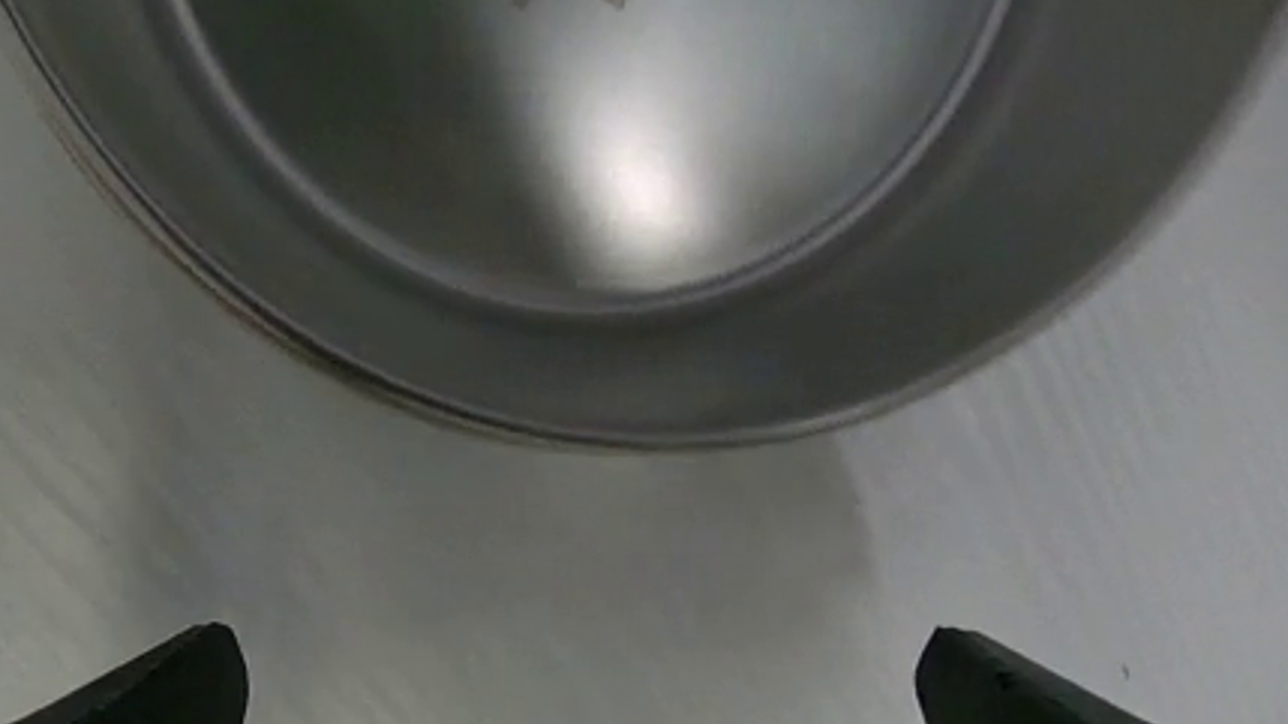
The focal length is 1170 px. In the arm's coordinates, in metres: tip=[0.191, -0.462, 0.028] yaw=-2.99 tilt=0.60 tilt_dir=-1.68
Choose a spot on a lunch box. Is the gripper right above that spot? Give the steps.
Lunch box: at (601, 85)
Going straight down, the gripper lands at: (576, 632)
Offset right in the picture ≈ 0.003 m
Offset up in the picture ≈ 0.070 m
Picture right, in the arm's axes = (cos(yaw), sin(yaw)) = (cos(-2.99), sin(-2.99)) = (-0.989, -0.151)
Picture up, in the arm's axes = (-sin(yaw), cos(yaw)) = (0.151, -0.989)
Move = offset right × picture right + offset up × picture up = 0.003 × (-0.989, -0.151) + 0.070 × (0.151, -0.989) = (0.008, -0.070) m
Target = tip + move = (0.191, -0.462) + (0.008, -0.070) = (0.199, -0.532) m
Length of the move = √(0.008² + (-0.070)²) = 0.070 m
Lined up (within 0.02 m)? 0.070 ≥ 0.02, so no
